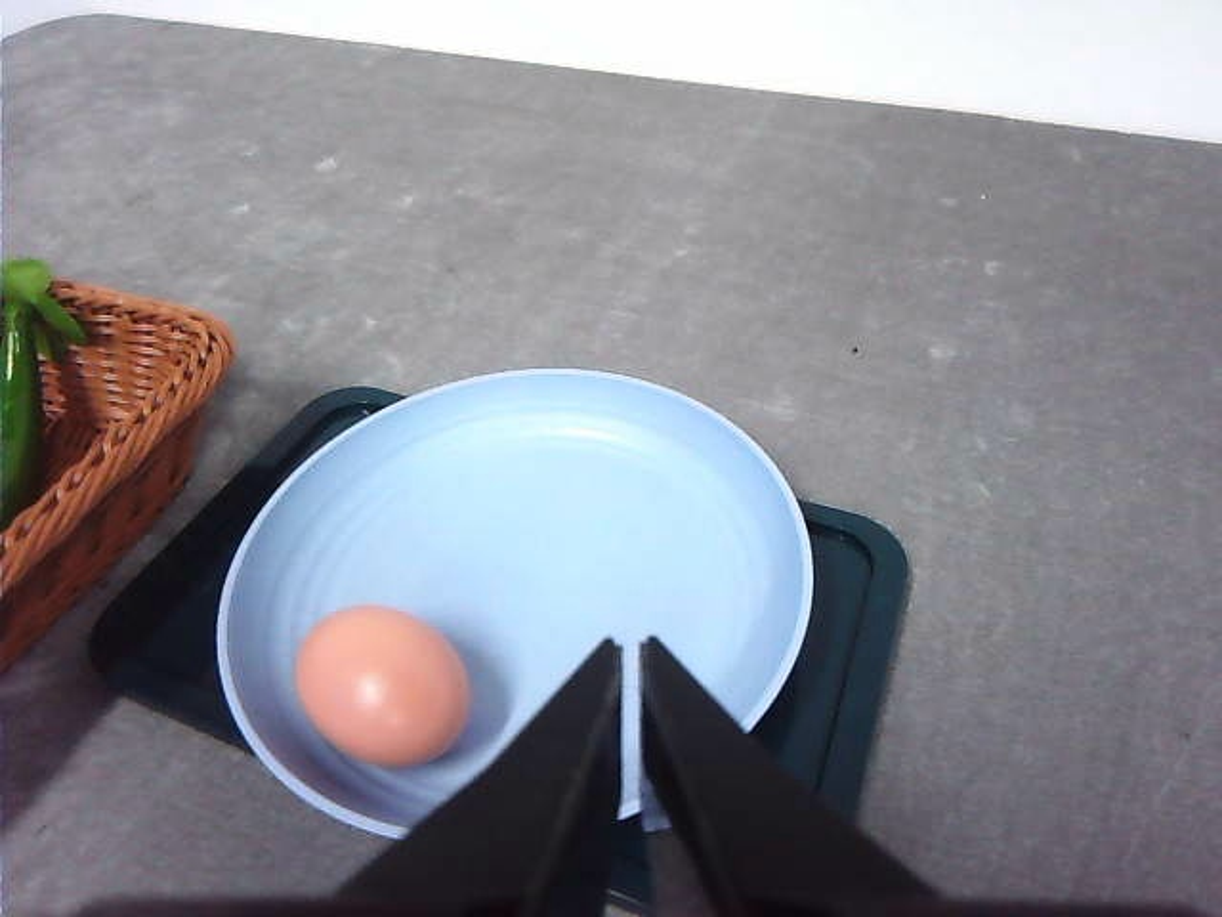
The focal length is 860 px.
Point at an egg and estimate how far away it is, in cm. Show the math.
Location: (384, 686)
Edges: (304, 639), (461, 733)
Size in pixels = √((461 - 304)² + (733 - 639)²) = 183 px
Actual size ≈ 5.5 cm
Distance from the camera = focal length × actual size / size in pixels = 860 × 5.5 / 183 = 25.8 cm
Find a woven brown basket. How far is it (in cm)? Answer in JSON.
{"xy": [104, 476], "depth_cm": 29.5}
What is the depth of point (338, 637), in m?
0.259
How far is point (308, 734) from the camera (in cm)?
26.9
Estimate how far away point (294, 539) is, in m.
0.324
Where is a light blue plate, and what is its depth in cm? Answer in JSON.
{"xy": [541, 511], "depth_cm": 34.4}
